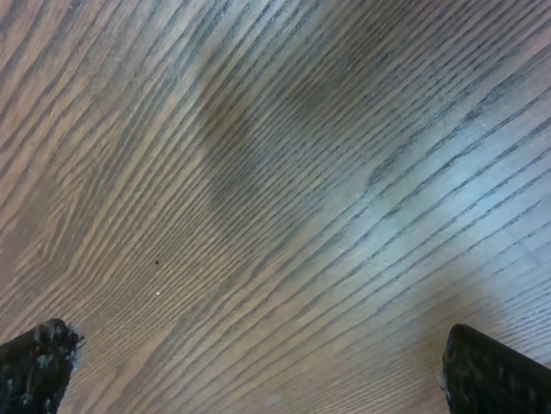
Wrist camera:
**If I'm looking through this camera, how far away is the surface at (522, 334)? Roughly is fine.**
Approx. 20 cm.

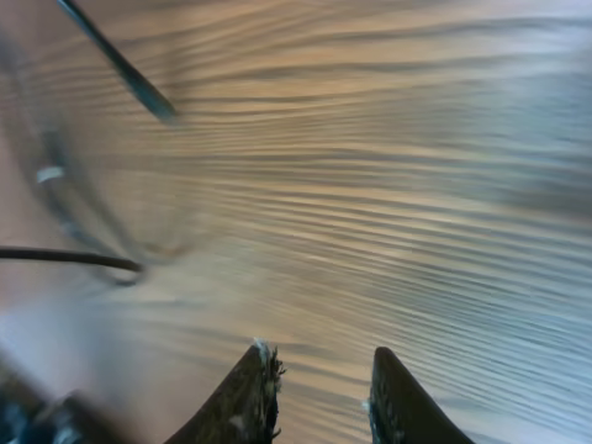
**If I'm looking through this camera, how far away is the surface at (336, 22)? Roughly is fine.**
Approx. 13 cm.

